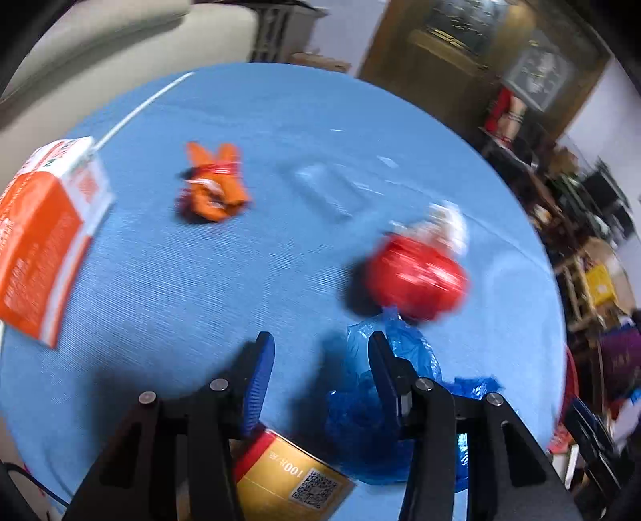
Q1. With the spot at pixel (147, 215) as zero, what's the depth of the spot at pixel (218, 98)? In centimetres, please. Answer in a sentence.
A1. Compared with the spot at pixel (147, 215), the spot at pixel (218, 98) is farther from the lens by 9.7 centimetres.

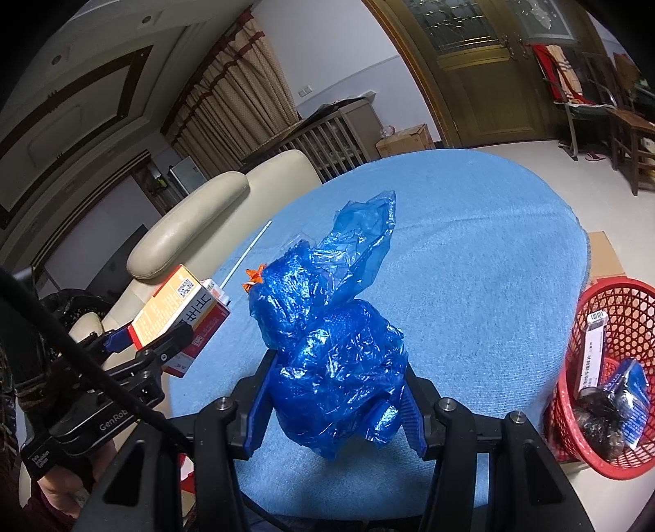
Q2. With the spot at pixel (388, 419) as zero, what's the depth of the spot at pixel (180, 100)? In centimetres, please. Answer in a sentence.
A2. Compared with the spot at pixel (388, 419), the spot at pixel (180, 100) is farther from the lens by 257.3 centimetres.

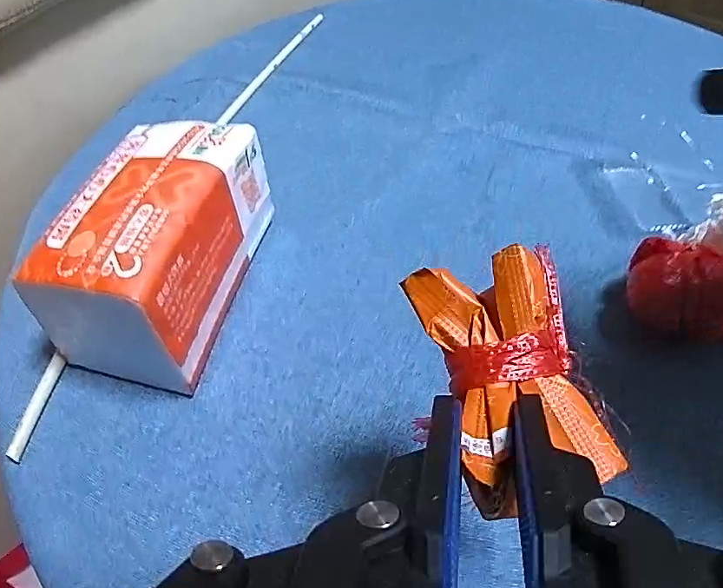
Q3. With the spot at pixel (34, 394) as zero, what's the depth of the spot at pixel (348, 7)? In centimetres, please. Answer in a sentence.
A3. Compared with the spot at pixel (34, 394), the spot at pixel (348, 7) is farther from the lens by 35.8 centimetres.

